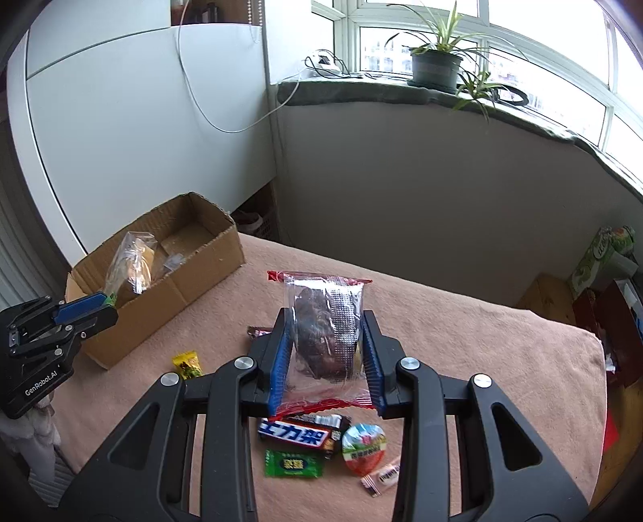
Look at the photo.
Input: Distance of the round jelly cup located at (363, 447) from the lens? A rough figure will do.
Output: 6 inches or so.
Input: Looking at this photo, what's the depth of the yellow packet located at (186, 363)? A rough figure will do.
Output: It's roughly 8 inches from the lens.
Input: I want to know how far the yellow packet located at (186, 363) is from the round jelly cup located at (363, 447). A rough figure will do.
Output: About 7 inches apart.
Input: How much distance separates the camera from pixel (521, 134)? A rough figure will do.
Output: Close to 16 inches.
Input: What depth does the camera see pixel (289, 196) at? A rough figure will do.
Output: It's roughly 33 inches from the lens.
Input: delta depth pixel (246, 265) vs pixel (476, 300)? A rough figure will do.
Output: 2 inches farther.
